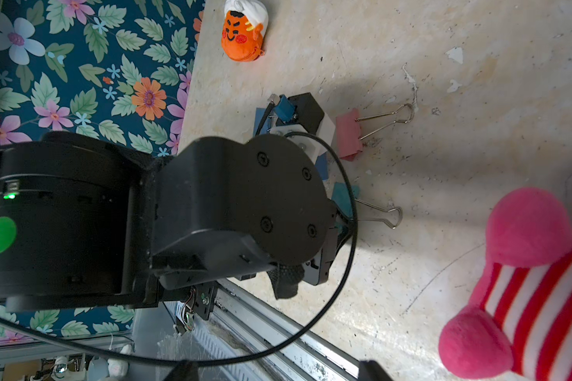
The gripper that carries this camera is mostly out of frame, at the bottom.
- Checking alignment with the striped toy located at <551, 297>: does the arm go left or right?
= right
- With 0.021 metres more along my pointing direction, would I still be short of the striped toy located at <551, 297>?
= yes
